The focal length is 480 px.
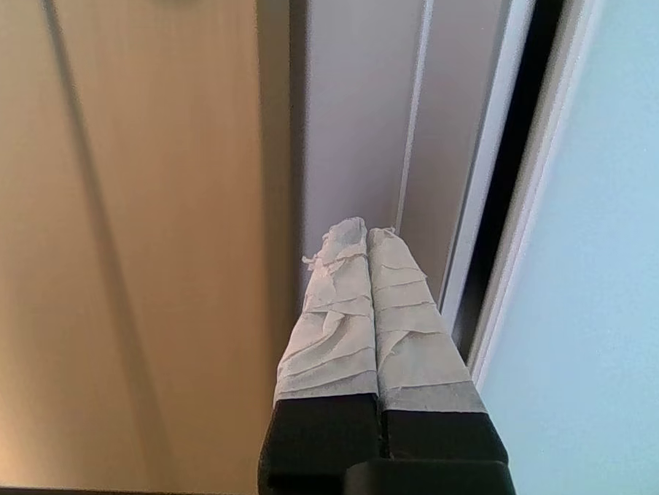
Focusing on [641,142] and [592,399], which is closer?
[641,142]

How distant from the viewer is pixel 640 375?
0.428 metres

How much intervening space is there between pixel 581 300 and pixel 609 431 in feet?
0.530

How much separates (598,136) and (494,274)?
0.146m

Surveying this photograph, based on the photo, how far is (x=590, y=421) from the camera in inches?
18.67

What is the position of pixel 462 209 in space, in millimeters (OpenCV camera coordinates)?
(112, -31, 400)

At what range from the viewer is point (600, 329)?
422mm

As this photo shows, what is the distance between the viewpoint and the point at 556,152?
36.8 cm

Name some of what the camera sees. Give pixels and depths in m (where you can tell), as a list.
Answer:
- beige wooden panel [141,171]
- sliding wardrobe door [652,244]: 0.371 m

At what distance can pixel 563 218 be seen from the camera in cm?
39.1

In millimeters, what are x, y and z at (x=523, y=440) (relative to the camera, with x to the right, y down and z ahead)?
(216, 215, 522)

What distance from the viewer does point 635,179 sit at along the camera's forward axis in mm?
354

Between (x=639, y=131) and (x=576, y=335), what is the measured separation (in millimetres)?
190

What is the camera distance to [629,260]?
15.09 inches

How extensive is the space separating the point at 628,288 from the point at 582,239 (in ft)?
0.188

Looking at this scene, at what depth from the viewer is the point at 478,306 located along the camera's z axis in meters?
0.460
